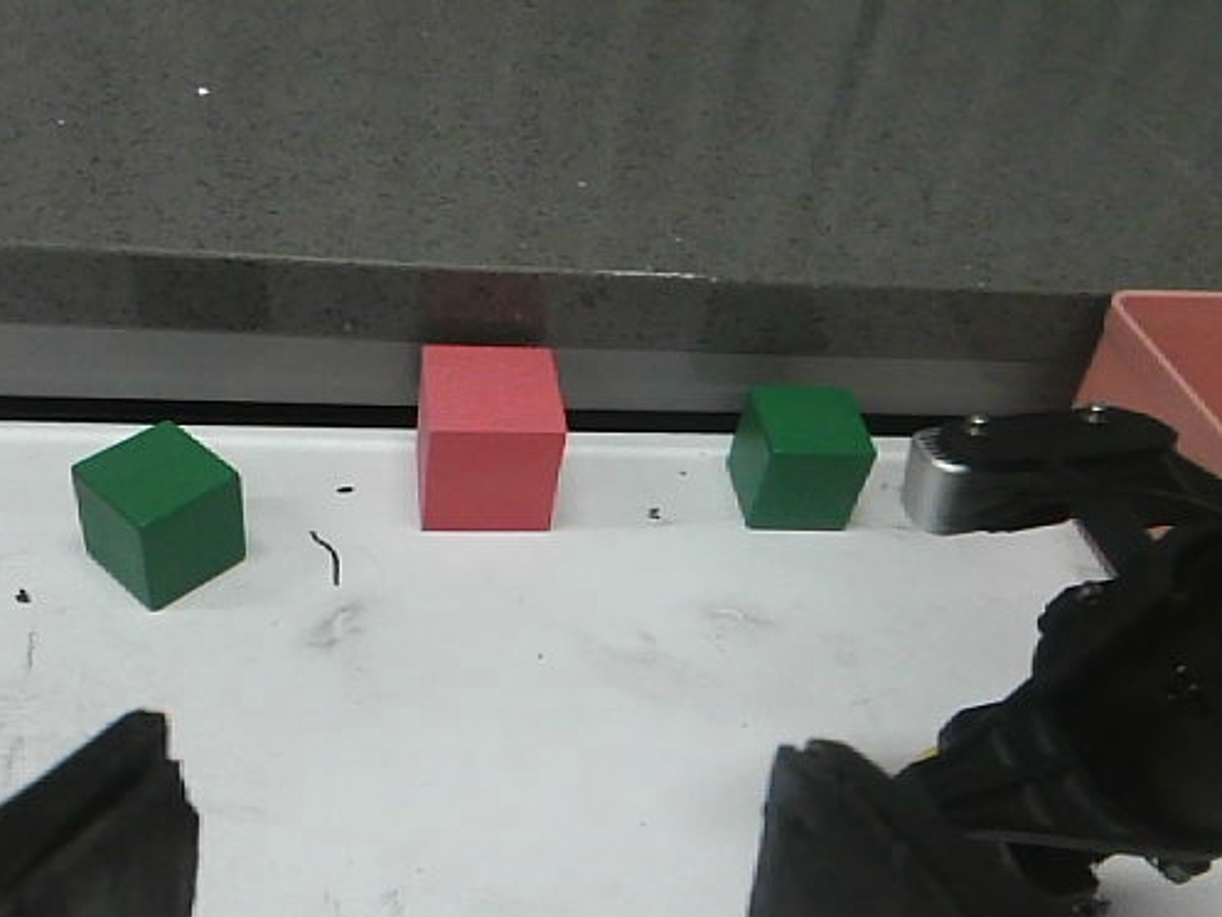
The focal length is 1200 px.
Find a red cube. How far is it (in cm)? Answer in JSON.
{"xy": [490, 406], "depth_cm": 51.7}
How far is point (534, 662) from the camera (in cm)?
49.6
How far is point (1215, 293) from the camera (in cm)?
55.6
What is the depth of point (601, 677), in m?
0.494
